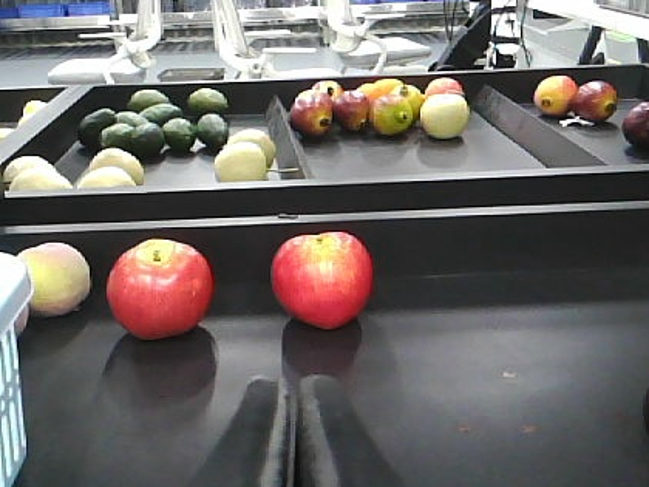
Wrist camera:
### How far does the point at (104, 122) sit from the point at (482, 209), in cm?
about 77.5 centimeters

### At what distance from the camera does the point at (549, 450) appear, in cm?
about 56.4 centimeters

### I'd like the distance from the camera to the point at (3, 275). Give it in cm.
about 52.1 centimeters

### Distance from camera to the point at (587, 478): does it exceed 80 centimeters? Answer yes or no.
no

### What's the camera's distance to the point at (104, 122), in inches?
about 53.0 inches

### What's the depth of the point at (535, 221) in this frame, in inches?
about 33.0 inches

